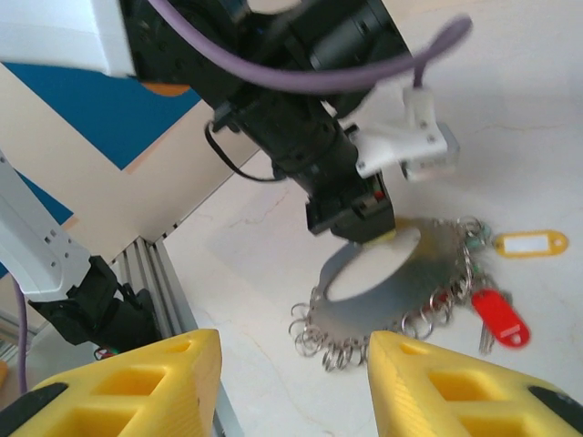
- the red tag near (505, 323) width across: 0.9 inches
- the red tag near (505, 323) depth: 10.0 inches
